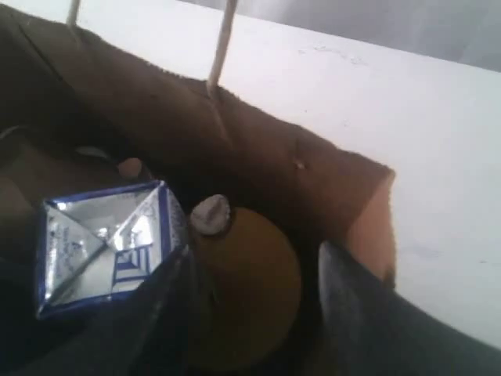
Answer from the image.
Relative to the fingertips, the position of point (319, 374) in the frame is lower.
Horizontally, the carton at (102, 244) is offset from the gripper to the left.
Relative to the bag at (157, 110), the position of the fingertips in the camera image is lower.
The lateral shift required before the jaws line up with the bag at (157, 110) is 4.5 centimetres to the left.
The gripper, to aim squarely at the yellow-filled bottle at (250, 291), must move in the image down.
